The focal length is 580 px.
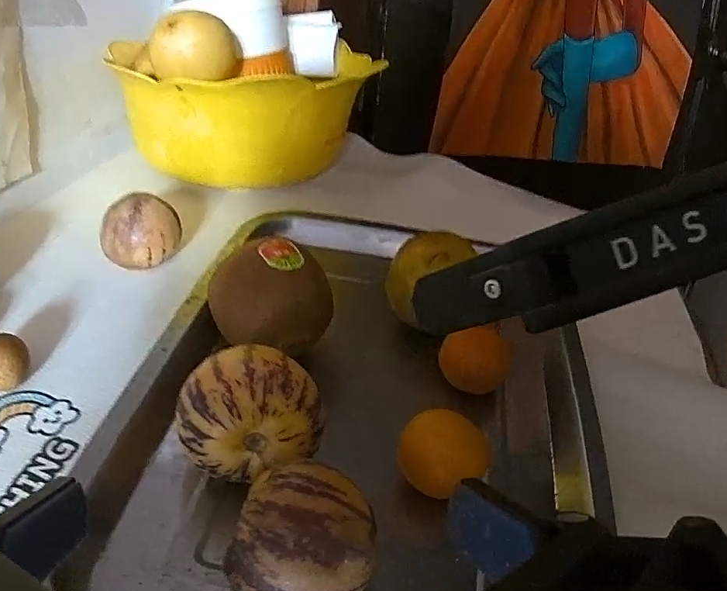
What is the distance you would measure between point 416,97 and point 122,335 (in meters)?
0.616

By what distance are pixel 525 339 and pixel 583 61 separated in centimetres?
73.0

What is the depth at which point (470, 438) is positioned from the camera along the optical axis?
0.682ft

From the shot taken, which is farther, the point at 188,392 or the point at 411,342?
the point at 411,342

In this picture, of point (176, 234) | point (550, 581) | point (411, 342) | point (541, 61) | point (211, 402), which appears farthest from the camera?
point (541, 61)

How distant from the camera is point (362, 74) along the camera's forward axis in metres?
0.385

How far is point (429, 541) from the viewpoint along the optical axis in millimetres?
200

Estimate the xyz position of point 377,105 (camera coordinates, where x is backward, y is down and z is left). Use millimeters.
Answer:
(-754, -258, -24)

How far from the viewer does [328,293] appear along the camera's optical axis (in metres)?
0.266

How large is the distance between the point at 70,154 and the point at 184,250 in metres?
0.161

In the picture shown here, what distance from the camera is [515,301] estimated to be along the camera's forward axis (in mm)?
141

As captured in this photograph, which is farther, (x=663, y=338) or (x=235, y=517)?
(x=663, y=338)

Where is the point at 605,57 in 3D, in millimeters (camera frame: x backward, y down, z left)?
(-861, -406, -425)

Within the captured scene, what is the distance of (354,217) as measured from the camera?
0.410 meters

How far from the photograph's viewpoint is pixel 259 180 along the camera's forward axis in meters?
0.403

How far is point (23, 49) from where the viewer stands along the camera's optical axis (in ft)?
1.067

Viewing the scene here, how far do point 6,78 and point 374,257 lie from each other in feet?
0.907

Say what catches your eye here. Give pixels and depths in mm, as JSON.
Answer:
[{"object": "metal tray", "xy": [565, 419], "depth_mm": 255}, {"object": "yellow bowl", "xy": [239, 125], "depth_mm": 362}, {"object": "striped fruit", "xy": [140, 231], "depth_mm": 306}, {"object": "brown kiwi", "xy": [270, 295], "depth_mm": 249}]
